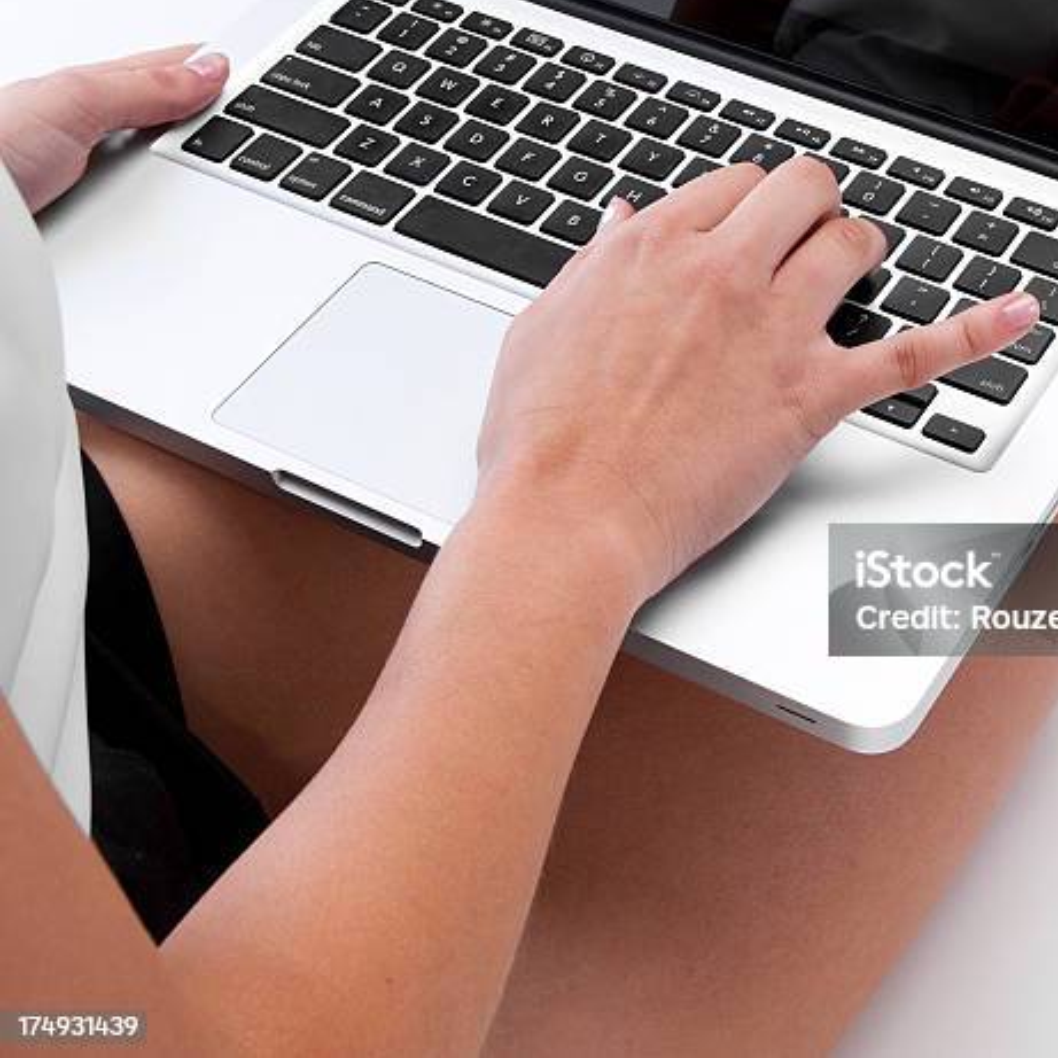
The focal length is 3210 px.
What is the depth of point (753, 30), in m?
1.028
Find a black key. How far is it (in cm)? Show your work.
Pixel: (485, 242)
Edges: (407, 214), (563, 267)
Size in the image = sqrt((563 - 407)**2 + (267 - 214)**2) = 165 px
Real size ~ 4.9 cm
Distance = focal length * real size / size in the image = 3210 * 4.9 / 165 = 95.3 cm
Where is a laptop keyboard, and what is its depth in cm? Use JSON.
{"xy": [636, 138], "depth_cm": 99.7}
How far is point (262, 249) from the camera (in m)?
0.963
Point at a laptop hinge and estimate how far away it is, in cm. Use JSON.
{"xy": [776, 72], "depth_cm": 102.4}
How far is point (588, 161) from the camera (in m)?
0.990
